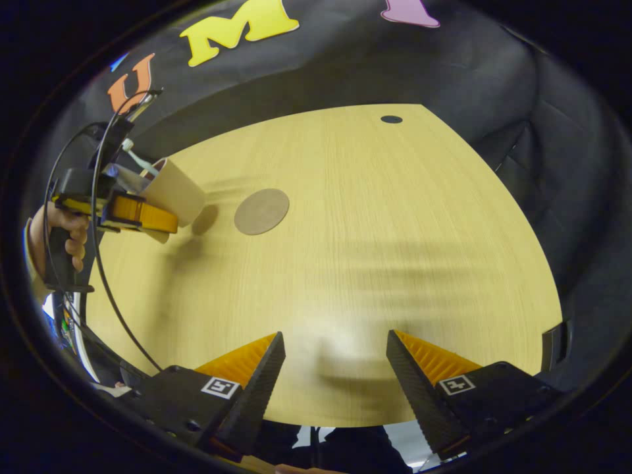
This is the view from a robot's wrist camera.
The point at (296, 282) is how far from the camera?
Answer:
9.9 inches
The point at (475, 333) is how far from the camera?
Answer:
6.3 inches
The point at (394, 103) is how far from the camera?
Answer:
19.0 inches
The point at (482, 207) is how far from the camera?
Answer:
9.5 inches
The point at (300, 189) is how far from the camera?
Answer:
13.4 inches
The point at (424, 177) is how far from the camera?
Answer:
11.7 inches
